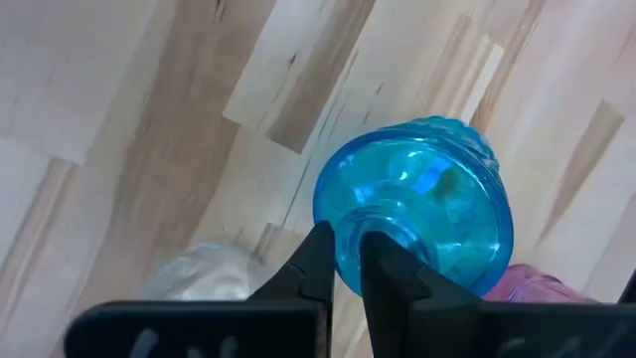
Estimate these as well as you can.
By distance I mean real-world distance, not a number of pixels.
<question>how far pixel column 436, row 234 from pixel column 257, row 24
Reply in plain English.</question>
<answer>Somewhere around 12 centimeters.</answer>
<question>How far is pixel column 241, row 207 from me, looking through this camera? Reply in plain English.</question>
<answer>That's 16 centimeters.</answer>
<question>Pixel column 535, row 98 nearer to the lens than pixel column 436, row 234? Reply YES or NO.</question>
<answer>NO</answer>
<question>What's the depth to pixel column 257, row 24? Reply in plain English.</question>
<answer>Its depth is about 15 centimeters.</answer>
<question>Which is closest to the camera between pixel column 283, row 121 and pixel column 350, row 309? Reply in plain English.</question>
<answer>Pixel column 283, row 121 is closer.</answer>
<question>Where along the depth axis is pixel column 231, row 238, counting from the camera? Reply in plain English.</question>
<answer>It's about 17 centimeters away.</answer>
